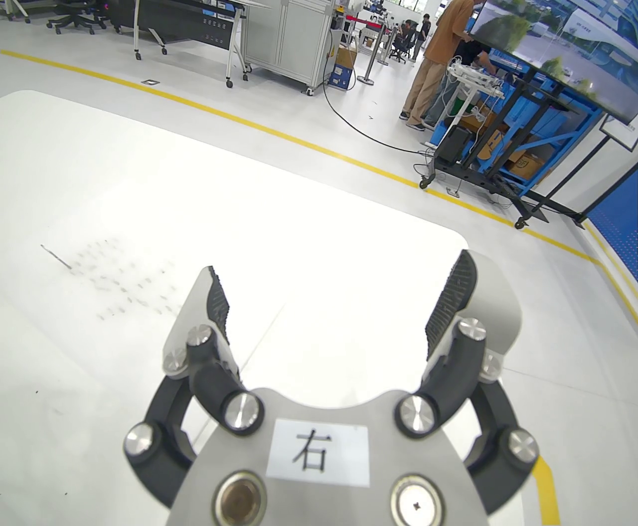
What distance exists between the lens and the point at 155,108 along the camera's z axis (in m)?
1.83

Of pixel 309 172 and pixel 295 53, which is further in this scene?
pixel 295 53

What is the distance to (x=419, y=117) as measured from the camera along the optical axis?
336.5cm

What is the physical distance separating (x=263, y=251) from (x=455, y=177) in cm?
268.5

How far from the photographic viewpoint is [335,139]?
2.32 meters

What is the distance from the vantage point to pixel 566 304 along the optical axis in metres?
1.59

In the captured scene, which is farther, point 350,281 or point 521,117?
point 521,117

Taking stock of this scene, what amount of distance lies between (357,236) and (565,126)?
3143 millimetres

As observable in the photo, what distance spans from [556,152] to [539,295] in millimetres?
1726

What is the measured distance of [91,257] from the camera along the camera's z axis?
259 millimetres

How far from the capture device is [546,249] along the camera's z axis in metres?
2.01

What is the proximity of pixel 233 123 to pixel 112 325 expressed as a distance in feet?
7.15

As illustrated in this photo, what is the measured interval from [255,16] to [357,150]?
2.03 meters

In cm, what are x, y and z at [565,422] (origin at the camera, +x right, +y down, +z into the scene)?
(118.4, 85.9, 102.5)

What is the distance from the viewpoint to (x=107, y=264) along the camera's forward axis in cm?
26.0

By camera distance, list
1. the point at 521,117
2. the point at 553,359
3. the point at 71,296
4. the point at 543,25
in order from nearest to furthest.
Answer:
1. the point at 71,296
2. the point at 553,359
3. the point at 543,25
4. the point at 521,117

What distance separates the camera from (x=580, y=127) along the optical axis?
205.7 centimetres

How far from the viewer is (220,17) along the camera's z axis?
2.19 m

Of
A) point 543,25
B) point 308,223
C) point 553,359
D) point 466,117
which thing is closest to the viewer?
point 308,223

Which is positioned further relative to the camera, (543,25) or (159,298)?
(543,25)

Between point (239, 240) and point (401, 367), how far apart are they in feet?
0.89

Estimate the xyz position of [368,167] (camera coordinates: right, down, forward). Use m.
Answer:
(0.403, -0.718, 2.114)

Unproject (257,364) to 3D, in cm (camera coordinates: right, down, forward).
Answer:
(-6.9, 12.2, 24.3)
